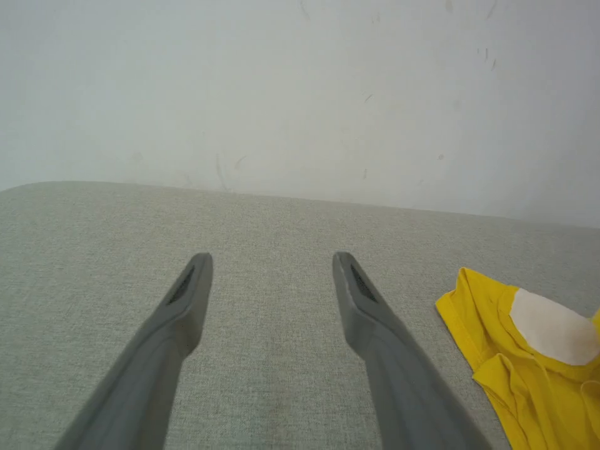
**Question:** Who's farther from the camera here, point 390,374 or point 222,335?
A. point 222,335
B. point 390,374
**Answer:** A

**Question:** Report the depth value at point 590,169.
A. 191 millimeters
B. 335 millimeters
C. 586 millimeters
D. 1027 millimeters
**Answer:** C

**Question:** From where this photo was taken, how far away is point 340,222?
A. 2544 millimeters
B. 372 millimeters
C. 1340 millimeters
D. 706 millimeters
**Answer:** B

**Question:** If I drew a straight line from point 489,200 to point 494,406, how long would it be?
A. 768 millimeters
B. 352 millimeters
C. 238 millimeters
D. 520 millimeters
**Answer:** D

**Question:** In three-dimensional space, how far apart are point 590,169 and point 390,374?
A. 1154 millimeters
B. 758 millimeters
C. 1756 millimeters
**Answer:** B

